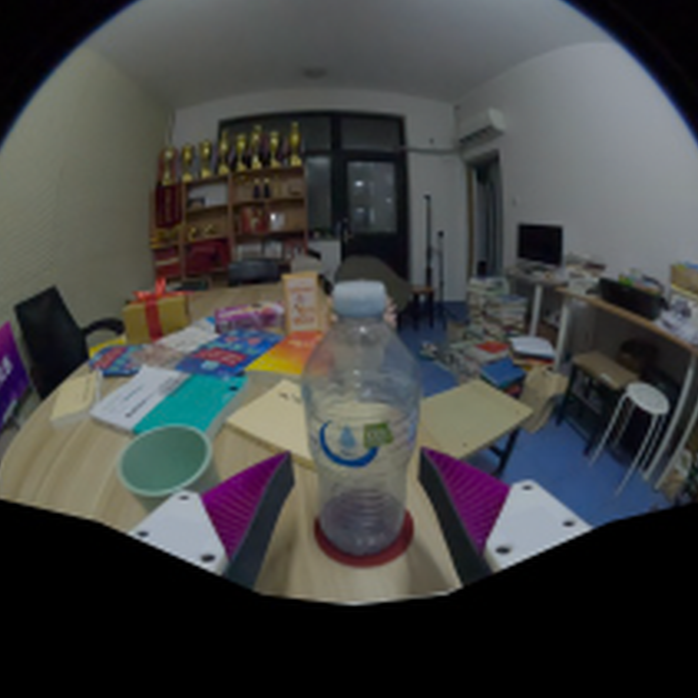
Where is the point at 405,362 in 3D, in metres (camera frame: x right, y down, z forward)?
(0.031, 0.007, 0.156)

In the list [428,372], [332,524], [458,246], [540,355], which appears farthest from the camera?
[458,246]

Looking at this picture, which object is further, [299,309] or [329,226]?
[329,226]

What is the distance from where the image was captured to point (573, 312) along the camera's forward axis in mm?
1909

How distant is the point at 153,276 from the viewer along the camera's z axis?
279.3 centimetres

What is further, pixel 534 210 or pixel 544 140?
pixel 534 210

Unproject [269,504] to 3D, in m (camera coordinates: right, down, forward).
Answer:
(-0.034, 0.067, 0.108)

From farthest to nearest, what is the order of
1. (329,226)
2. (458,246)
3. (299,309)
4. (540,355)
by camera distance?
(458,246), (329,226), (540,355), (299,309)

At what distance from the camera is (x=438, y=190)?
3.301 meters

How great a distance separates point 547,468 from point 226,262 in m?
3.421

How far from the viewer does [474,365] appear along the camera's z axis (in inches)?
72.91

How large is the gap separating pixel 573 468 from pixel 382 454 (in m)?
1.677

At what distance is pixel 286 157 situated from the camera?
2679 millimetres

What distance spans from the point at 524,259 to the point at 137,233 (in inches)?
157.25

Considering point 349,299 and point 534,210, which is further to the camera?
point 534,210

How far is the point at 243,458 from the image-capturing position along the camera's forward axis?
32.1 cm

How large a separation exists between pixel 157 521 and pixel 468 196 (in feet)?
14.088

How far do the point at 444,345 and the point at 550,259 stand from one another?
4.255 ft

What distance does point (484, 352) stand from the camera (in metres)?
1.888

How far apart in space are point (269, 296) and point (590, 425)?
7.083 feet

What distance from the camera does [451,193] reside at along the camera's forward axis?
334.3 cm

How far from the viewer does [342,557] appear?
0.651 ft

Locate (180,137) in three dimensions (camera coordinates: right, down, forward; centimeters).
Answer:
(-217.2, -265.7, 237.4)
